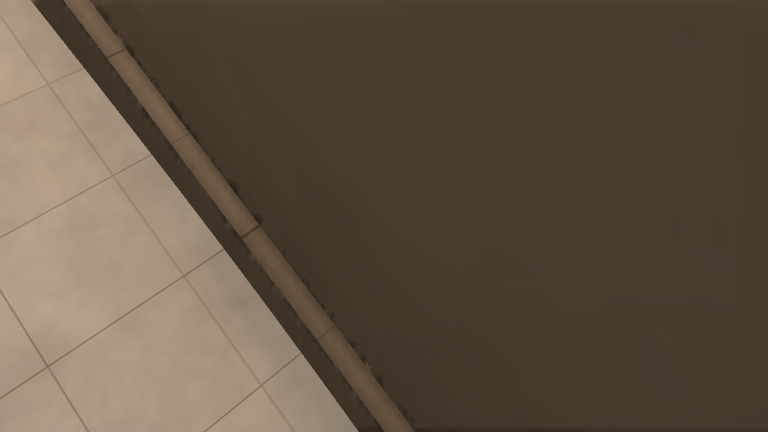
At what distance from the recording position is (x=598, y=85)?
0.086 metres

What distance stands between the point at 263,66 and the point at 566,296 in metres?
0.237

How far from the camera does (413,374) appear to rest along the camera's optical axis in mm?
571

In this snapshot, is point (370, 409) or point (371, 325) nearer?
point (371, 325)

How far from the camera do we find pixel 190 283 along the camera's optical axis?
132.8 centimetres

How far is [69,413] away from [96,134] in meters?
0.926

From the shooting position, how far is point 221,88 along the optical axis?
0.443m

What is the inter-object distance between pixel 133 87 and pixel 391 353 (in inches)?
58.53

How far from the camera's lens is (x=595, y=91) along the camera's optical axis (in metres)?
0.088

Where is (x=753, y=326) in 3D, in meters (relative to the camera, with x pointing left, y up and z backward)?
(-0.086, -0.026, -0.091)

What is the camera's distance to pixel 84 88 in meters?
1.469

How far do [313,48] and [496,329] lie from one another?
17.5 cm

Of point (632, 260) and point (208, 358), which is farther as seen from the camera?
point (208, 358)

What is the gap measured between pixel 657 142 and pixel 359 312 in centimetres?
59.4

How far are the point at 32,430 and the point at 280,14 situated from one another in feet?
5.034

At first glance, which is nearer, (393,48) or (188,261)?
(393,48)

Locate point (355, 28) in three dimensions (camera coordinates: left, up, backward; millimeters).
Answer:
(11, 72, -151)

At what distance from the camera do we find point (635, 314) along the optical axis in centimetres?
12.1

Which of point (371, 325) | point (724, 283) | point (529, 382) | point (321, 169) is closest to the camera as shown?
point (724, 283)

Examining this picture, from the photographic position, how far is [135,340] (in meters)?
1.252

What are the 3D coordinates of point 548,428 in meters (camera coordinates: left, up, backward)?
(-0.103, -0.133, -0.245)

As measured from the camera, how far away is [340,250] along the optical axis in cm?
45.0

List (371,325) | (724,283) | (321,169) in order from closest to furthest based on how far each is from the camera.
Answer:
(724,283) < (321,169) < (371,325)
